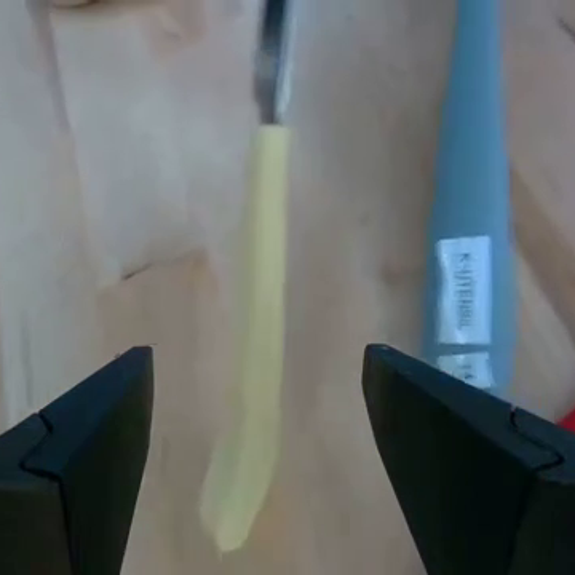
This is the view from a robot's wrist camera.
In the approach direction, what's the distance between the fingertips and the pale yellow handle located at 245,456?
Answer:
0.030 m
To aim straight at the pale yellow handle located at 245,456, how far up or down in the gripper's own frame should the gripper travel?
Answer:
0.046 m down
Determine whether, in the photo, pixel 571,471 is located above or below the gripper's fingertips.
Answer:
below
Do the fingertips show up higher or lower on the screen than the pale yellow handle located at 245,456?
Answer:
higher
